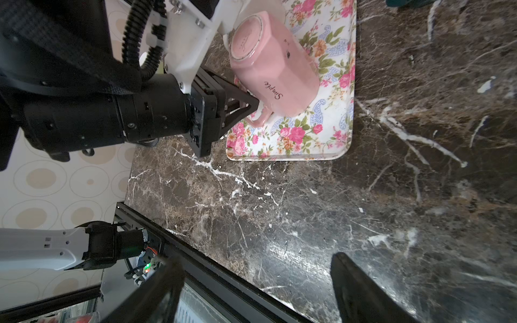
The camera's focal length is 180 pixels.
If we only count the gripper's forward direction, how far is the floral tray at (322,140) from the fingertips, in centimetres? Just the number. 16.3
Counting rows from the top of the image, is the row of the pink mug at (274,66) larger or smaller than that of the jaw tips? Smaller
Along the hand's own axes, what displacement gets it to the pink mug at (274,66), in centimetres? 2.0 right, then 8.3 up, then 15.7 forward
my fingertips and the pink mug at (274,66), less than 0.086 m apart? No
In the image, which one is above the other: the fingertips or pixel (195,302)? The fingertips
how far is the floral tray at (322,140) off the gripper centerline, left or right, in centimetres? 8.7 right
